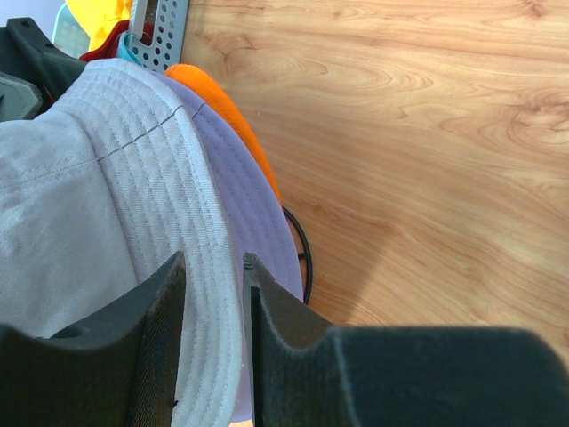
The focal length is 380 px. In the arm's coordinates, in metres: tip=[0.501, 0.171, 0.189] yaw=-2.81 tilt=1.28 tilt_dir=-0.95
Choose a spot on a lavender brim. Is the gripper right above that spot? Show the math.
Lavender brim: at (254, 192)
Going straight down, the gripper lands at: (389, 290)
Error right in the image ~ -0.009 m
Error up in the image ~ 0.040 m
Image right, in the arm's axes = (cos(yaw), sin(yaw)) = (cos(-2.81), sin(-2.81)) = (-0.946, -0.326)
Image up, in the arm's axes = (-sin(yaw), cos(yaw)) = (0.326, -0.946)
Move = error right * image right + error up * image up = -0.009 * (-0.946, -0.326) + 0.040 * (0.326, -0.946) = (0.022, -0.035) m
Goal = tip + move = (0.501, 0.171) + (0.022, -0.035) = (0.523, 0.136) m
Distance to move = sqrt(0.022**2 + (-0.035)**2) = 0.041 m
Lined up (within 0.02 m)? 0.041 >= 0.02, so no
